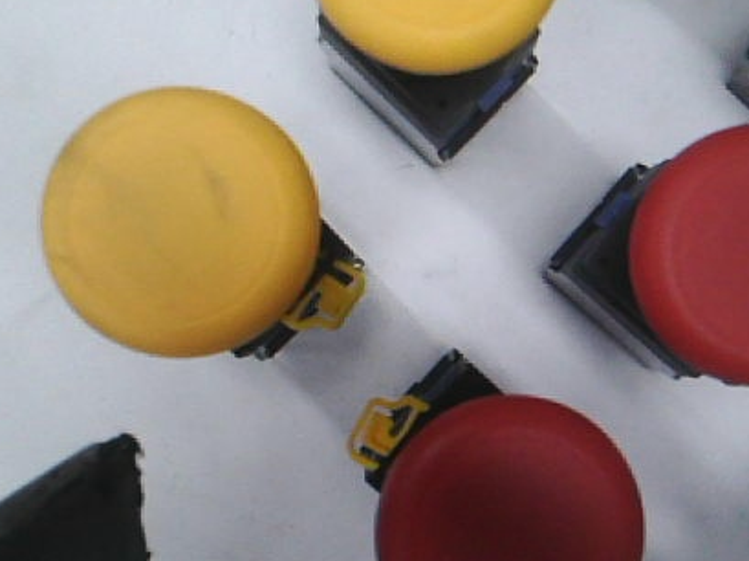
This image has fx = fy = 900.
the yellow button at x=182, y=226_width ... 3.8 centimetres
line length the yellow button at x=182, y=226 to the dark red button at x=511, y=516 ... 6.1 centimetres
